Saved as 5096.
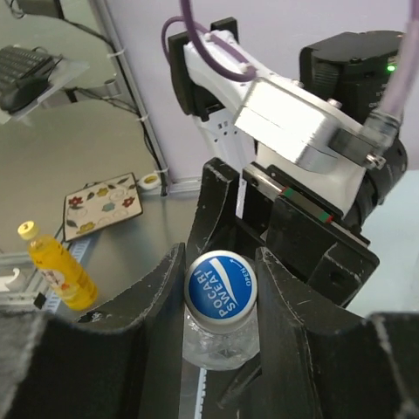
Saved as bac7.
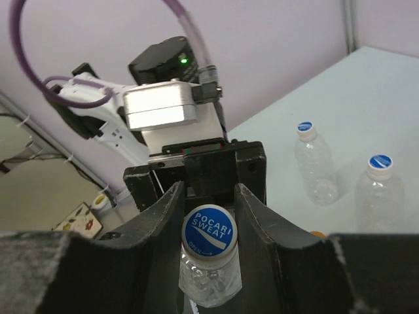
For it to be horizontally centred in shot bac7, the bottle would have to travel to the left.
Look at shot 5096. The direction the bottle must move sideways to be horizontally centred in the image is right.
